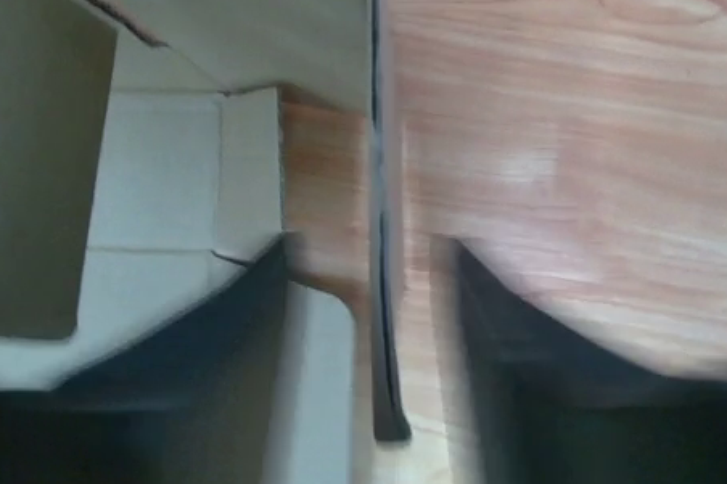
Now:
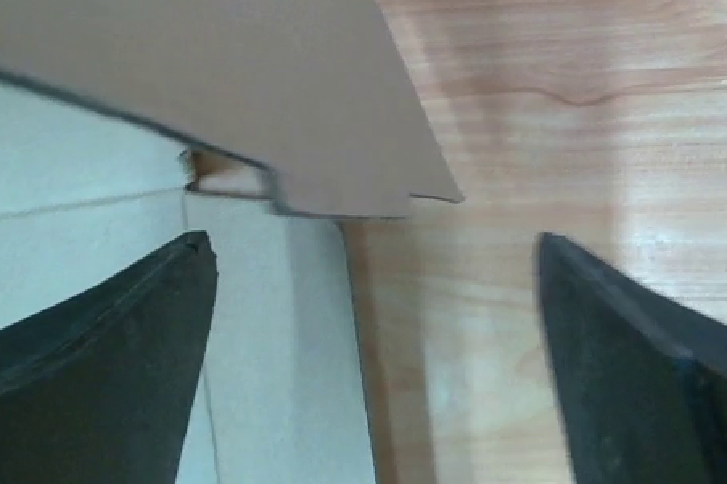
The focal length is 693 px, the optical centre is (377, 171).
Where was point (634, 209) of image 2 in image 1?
hidden
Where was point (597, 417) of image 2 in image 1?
on the gripper
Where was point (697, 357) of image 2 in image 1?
on the gripper
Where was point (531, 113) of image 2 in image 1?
hidden
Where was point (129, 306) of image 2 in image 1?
on the gripper
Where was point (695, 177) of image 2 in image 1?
hidden
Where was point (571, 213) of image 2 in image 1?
hidden
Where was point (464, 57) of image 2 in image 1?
[434, 241]
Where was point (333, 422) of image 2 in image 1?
out of view
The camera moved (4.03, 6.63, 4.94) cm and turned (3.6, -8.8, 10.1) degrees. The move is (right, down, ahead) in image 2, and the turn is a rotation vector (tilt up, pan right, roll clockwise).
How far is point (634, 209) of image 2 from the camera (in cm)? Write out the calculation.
In image 1: hidden, so can't triangulate
Estimated depth ≈ 18.5 cm
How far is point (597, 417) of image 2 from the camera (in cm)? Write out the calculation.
In image 1: it moves with the camera, so can't triangulate
Estimated depth ≈ 10.9 cm
